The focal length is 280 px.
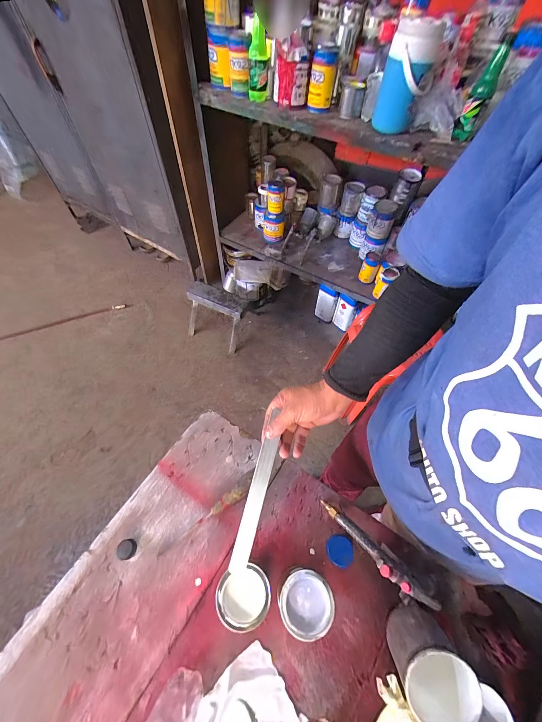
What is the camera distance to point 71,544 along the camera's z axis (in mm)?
1012

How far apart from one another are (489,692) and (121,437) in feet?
4.178

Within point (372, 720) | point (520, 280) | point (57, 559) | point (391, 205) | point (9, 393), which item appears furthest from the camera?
point (9, 393)

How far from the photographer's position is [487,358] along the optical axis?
203 mm

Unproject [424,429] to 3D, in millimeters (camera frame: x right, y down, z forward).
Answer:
(158, 71, 289)

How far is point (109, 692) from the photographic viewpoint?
0.388 meters

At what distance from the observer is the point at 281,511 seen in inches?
20.03

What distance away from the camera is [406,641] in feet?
1.138

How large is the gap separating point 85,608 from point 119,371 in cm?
111.0

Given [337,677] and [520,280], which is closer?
[520,280]

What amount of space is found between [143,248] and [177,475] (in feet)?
5.965

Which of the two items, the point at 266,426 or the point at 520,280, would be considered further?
the point at 266,426

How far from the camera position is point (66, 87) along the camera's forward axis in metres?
0.981

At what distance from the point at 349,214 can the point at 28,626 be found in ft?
5.603

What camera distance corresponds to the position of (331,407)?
408mm

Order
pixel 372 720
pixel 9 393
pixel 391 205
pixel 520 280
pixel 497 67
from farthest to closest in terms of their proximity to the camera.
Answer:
pixel 9 393 > pixel 391 205 > pixel 497 67 > pixel 372 720 > pixel 520 280

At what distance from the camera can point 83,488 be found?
3.597ft

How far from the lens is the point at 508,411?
19.2cm

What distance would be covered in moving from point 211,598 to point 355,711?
0.795ft

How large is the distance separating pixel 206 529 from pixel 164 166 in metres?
1.127

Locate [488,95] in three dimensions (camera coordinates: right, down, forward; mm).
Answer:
(596, -729, 771)

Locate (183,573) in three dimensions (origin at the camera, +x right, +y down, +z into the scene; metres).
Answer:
(-0.143, 0.346, 0.458)

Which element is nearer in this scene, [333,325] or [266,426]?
[266,426]
